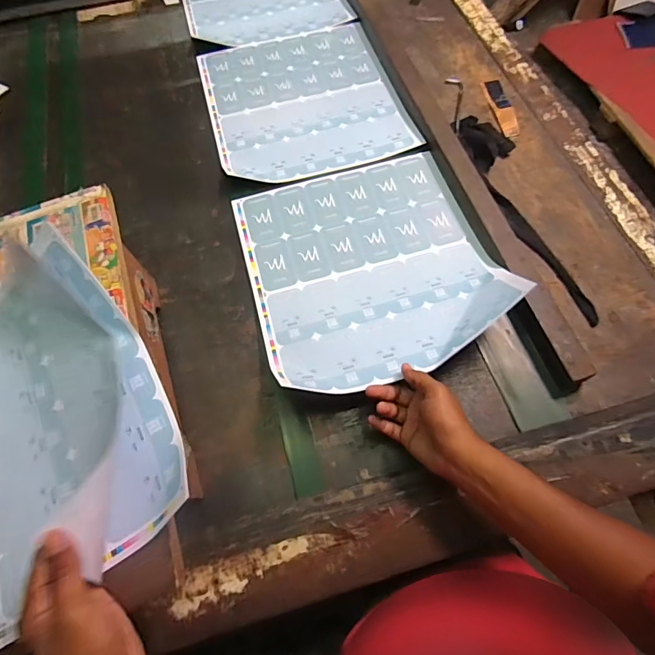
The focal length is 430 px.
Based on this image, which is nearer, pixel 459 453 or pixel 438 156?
pixel 459 453

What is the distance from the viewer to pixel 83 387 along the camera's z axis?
0.45m

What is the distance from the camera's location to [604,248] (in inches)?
26.55

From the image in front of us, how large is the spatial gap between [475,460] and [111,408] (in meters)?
0.37

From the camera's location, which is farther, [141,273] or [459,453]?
[141,273]

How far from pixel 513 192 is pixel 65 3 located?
112.9cm

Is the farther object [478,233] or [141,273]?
[478,233]

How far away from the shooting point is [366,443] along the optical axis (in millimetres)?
577

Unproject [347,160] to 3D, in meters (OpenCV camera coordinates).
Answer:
(0.036, -0.301, 0.763)

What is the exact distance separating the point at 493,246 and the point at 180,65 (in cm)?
73.8

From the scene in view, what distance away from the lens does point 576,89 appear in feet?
6.16

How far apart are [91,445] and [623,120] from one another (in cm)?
204.6

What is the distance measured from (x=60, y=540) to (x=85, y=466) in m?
0.10

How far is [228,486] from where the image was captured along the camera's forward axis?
55.6 centimetres

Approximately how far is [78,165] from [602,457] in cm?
94.2

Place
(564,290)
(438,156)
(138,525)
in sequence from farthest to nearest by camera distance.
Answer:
(438,156), (564,290), (138,525)

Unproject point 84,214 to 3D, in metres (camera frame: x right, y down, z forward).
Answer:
(-0.328, -0.154, 0.576)

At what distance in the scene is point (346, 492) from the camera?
1.770 feet

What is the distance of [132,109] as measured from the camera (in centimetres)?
83.0

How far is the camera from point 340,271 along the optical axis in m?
0.67

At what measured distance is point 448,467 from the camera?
18.58 inches

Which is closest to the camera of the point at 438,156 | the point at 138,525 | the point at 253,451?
the point at 138,525

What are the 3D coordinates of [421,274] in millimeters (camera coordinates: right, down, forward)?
(143, -81, 657)
